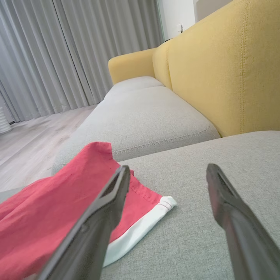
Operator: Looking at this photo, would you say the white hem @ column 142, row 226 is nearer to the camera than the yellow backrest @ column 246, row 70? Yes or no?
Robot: yes
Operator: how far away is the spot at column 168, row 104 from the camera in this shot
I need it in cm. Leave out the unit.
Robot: 86.0
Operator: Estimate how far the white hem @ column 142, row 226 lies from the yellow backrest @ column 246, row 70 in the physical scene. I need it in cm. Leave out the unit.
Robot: 46.3
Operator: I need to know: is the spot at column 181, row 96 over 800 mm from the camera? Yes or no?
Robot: yes
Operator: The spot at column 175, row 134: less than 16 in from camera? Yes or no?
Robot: no
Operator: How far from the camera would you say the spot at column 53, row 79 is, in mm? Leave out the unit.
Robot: 3522
